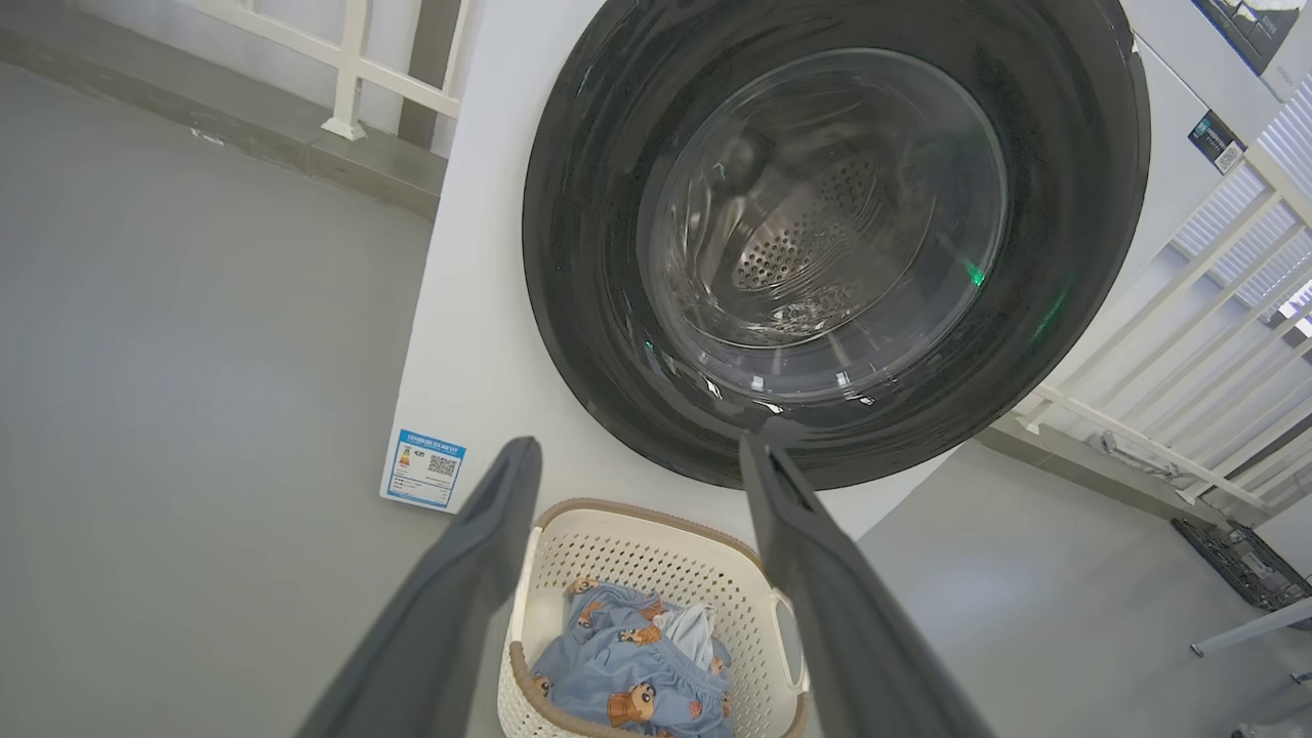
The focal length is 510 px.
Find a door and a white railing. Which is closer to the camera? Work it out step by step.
Door: pixel (593, 255), depth ≈ 37.0 cm
White railing: pixel (1148, 347), depth ≈ 142.0 cm
Depths: 37.0 < 142.0
Answer: door
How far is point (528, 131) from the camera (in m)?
0.336
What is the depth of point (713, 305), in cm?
46.9
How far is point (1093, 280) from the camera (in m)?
0.380
